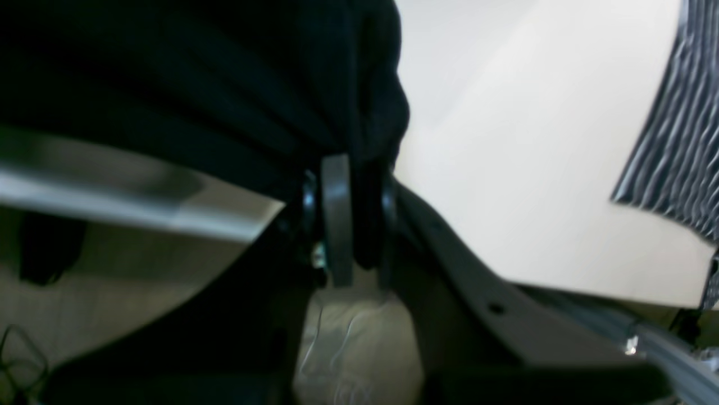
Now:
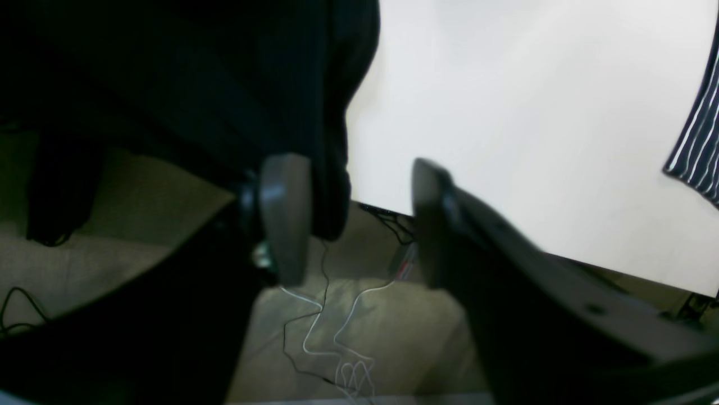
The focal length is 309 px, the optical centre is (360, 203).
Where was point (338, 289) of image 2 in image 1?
[333, 314]
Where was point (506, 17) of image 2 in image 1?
[442, 88]
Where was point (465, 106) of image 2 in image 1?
[413, 164]
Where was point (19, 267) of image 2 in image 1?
[9, 309]
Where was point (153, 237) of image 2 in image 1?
[144, 271]
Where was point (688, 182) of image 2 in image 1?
[642, 207]
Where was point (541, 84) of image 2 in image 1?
[483, 138]
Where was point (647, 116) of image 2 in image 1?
[590, 154]
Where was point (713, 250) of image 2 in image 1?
[680, 264]
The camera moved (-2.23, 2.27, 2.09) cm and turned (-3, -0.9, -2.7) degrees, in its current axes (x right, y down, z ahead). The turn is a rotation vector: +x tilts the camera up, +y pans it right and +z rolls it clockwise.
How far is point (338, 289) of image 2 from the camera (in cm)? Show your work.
Same point in image 1: (333, 314)
Lens distortion: small
With the camera's turn undone = (333, 314) rotated by (3, 0.9, 2.7) degrees = (334, 295)
Parallax in y = 295 − 289 = 6 px, too small to triangulate
Depth by eye ≈ 114.2 cm
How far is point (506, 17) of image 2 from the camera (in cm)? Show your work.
Same point in image 1: (442, 88)
Lens distortion: small
With the camera's turn undone = (442, 88) rotated by (3, 0.9, 2.7) degrees = (455, 73)
Parallax in y = 73 − 17 = 56 px
Pixels from centre = 73 − 203 = -130 px
Depth = (focal length × move down − pixels from centre × move ahead) / parallax = (309 × 2.27 − (-130) × 2.09) / 56 = (701.43 − (-271.7)) / 56 = 973.13 / 56 = 17.4 cm
